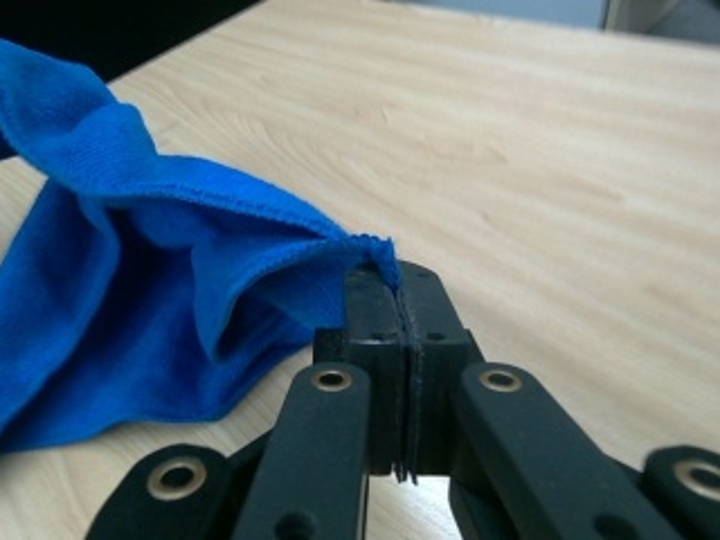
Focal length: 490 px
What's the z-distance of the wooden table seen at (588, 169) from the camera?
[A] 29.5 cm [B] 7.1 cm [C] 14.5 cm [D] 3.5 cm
A
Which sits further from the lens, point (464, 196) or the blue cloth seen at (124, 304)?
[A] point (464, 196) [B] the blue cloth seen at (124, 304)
A
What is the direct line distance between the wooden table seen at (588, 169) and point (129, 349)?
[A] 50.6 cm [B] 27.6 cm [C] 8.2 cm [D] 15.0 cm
B
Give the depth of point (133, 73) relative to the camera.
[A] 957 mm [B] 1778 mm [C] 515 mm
C
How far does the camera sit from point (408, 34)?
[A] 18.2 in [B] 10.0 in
A
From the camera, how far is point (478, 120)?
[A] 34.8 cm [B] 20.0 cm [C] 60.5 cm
A
